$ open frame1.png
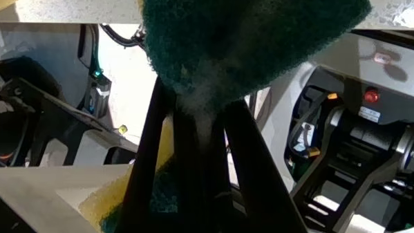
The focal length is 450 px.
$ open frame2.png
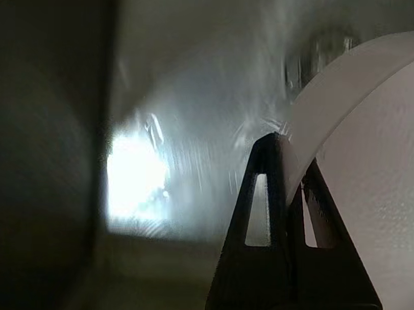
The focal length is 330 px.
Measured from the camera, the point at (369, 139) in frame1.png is 104.0 centimetres away.
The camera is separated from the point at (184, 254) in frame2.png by 41.3 centimetres.
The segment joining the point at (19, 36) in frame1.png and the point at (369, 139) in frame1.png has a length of 194.5 centimetres.
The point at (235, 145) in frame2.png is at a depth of 39.2 centimetres.
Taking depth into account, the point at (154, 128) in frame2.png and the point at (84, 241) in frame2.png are 14.2 centimetres apart.
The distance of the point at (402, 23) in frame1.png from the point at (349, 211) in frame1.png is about 73.0 centimetres.
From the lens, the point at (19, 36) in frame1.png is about 231.0 centimetres away.
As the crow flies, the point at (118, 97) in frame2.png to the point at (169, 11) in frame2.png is 10.6 centimetres.
